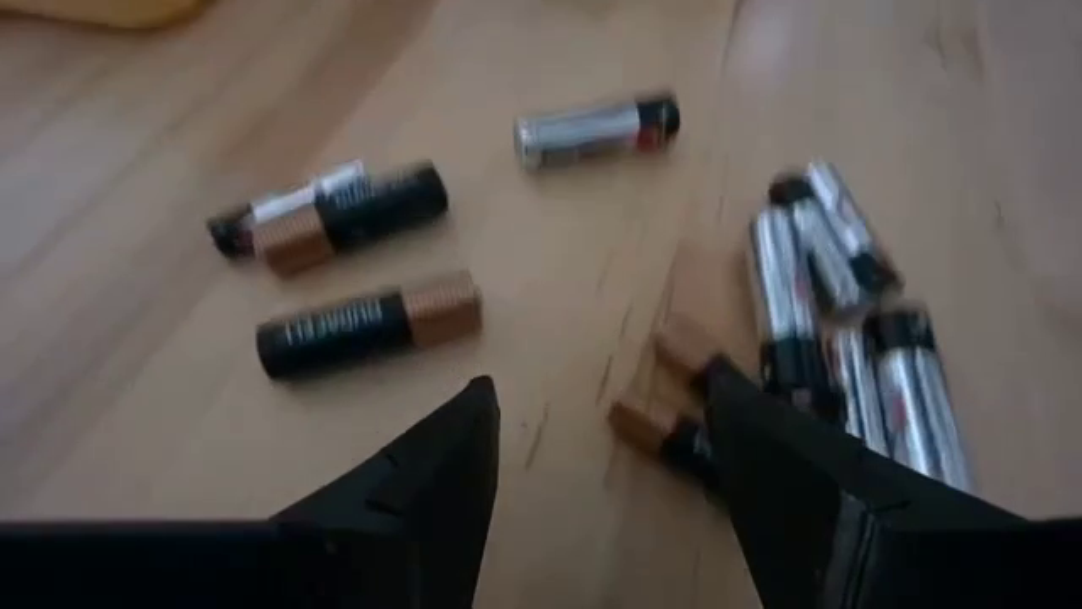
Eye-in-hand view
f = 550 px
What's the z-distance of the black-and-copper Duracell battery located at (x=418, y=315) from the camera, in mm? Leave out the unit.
121
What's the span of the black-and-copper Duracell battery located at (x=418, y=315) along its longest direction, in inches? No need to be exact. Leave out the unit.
2
